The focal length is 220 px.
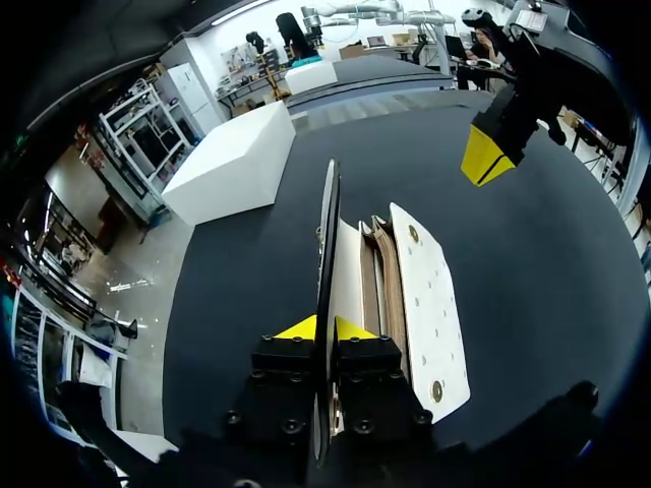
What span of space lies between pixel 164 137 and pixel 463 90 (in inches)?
153.92

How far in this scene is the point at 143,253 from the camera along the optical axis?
2.337m

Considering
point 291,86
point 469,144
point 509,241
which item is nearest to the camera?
point 469,144

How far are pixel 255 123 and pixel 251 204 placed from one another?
0.790ft

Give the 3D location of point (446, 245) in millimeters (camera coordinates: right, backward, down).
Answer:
(199, -315, 5)

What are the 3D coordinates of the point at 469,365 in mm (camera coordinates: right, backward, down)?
(191, -202, 163)

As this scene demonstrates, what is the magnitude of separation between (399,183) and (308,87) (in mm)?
1205

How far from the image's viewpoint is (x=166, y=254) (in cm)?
209.8

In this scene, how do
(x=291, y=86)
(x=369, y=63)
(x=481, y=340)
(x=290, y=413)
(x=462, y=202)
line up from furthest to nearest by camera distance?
(x=369, y=63)
(x=291, y=86)
(x=462, y=202)
(x=481, y=340)
(x=290, y=413)

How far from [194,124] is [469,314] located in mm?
4795

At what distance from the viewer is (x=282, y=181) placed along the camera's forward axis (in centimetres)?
55.0

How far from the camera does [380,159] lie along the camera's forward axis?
493mm

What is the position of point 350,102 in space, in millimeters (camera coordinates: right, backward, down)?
(112, -811, -626)

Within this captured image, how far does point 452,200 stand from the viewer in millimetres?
361

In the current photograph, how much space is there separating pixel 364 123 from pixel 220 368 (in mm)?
774

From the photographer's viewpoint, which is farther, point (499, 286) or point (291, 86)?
point (291, 86)

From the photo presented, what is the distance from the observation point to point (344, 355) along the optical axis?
7.7cm

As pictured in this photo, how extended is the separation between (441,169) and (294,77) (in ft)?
4.163

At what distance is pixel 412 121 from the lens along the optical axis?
22.78 inches

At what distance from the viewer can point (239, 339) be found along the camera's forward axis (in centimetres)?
32.1

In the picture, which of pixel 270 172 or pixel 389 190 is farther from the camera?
pixel 270 172

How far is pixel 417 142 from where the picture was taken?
0.499 meters

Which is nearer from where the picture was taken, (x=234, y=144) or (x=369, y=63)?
(x=234, y=144)
